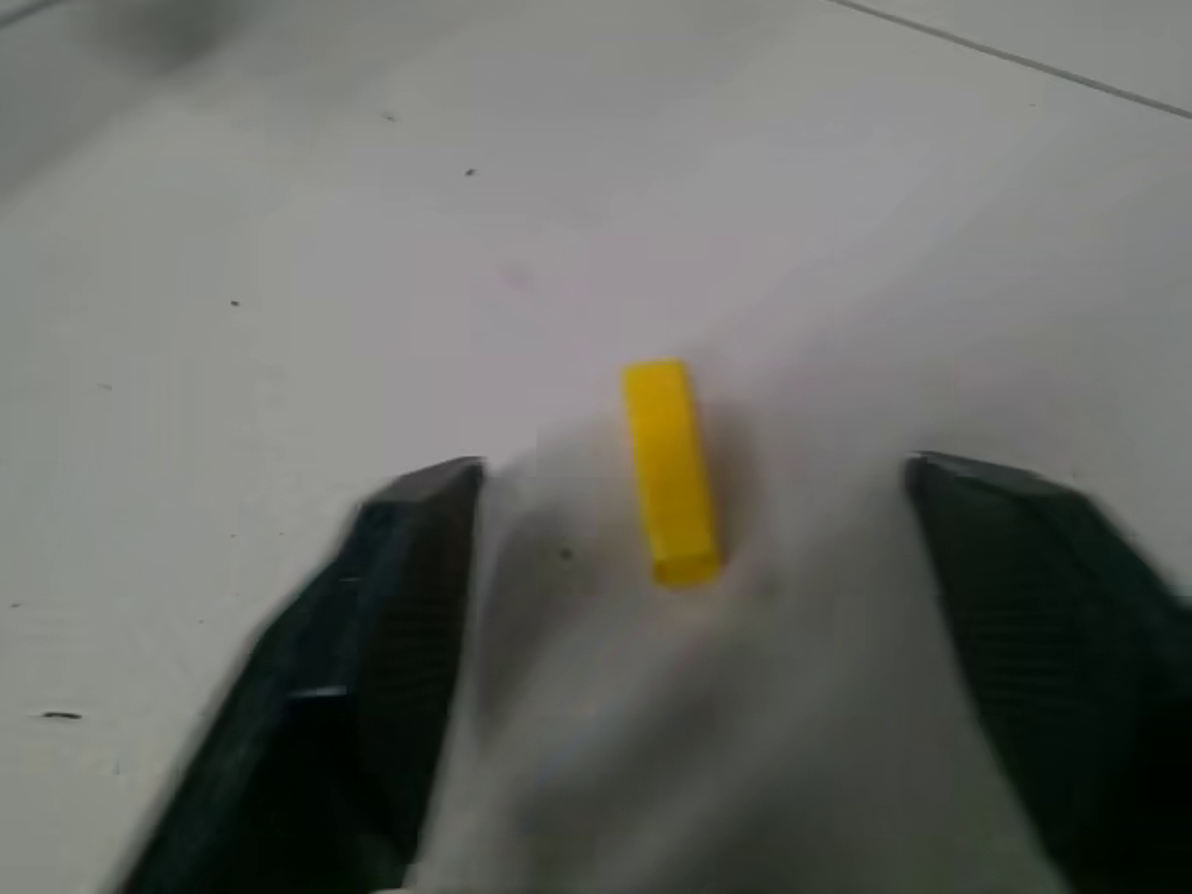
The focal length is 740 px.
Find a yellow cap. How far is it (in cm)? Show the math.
Position in the image: (660, 408)
Edges: (650, 363), (690, 583)
Apparent size = sqrt((690 - 650)**2 + (583 - 363)**2) = 224 px
True size ~ 3.3 cm
Distance = focal length * true size / apparent size = 740 * 3.3 / 224 = 10.9 cm
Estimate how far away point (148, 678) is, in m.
0.106
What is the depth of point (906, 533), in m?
0.104
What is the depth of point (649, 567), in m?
0.106
